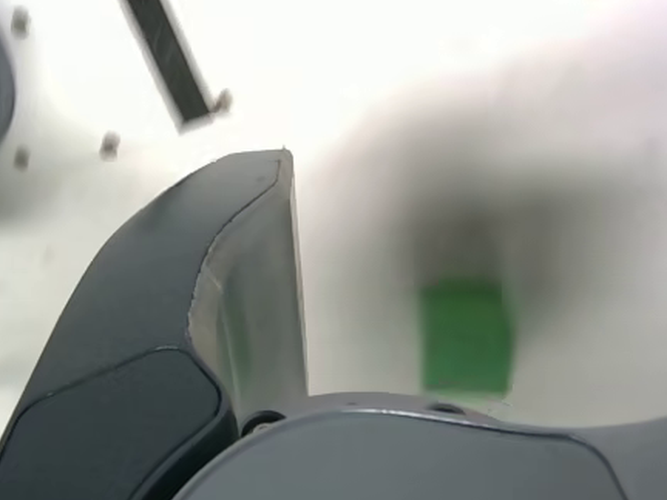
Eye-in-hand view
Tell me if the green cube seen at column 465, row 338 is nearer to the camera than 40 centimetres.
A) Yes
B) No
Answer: A
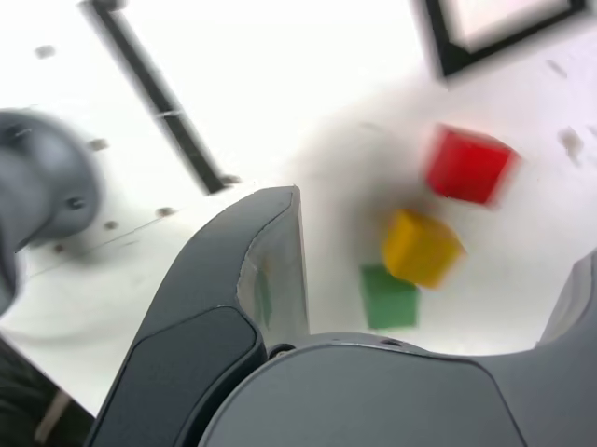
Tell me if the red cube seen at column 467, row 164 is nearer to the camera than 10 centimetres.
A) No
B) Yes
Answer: A
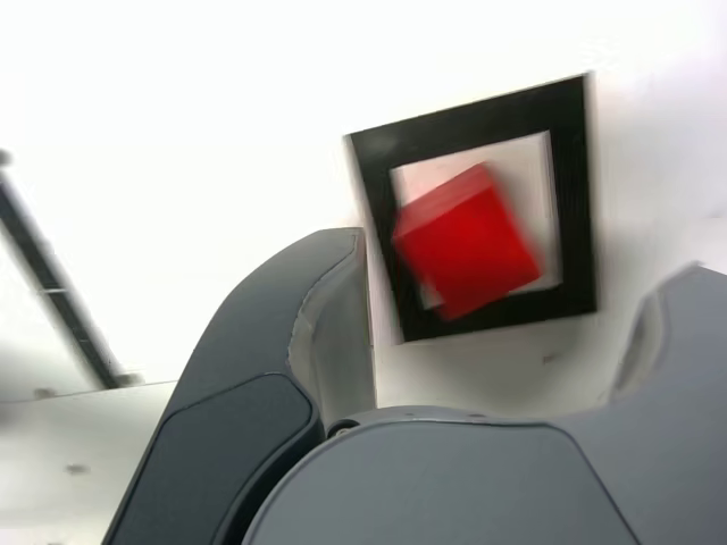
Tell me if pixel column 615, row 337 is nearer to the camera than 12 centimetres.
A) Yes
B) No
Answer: B
